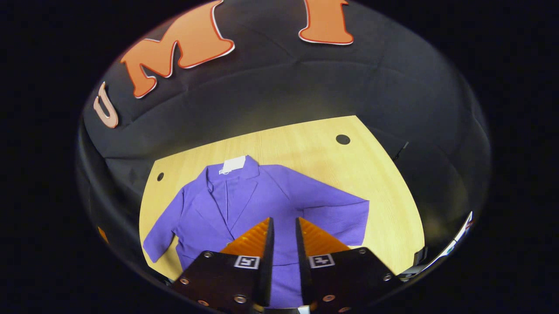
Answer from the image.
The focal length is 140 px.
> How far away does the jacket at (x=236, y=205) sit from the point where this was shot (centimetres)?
~37.5 centimetres.
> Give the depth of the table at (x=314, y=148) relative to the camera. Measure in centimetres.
~48.8 centimetres.
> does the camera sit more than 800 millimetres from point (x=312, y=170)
Nope.
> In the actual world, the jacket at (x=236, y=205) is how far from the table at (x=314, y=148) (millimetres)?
~338 millimetres.
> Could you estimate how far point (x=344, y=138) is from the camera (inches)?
~19.7 inches.
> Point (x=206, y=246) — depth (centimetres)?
~28.6 centimetres.
